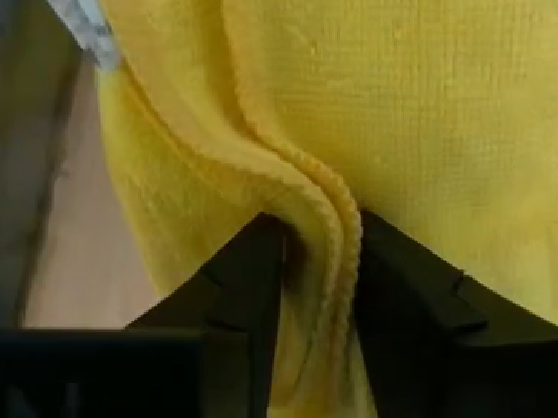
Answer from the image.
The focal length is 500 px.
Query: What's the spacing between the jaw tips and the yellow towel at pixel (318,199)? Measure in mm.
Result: 24
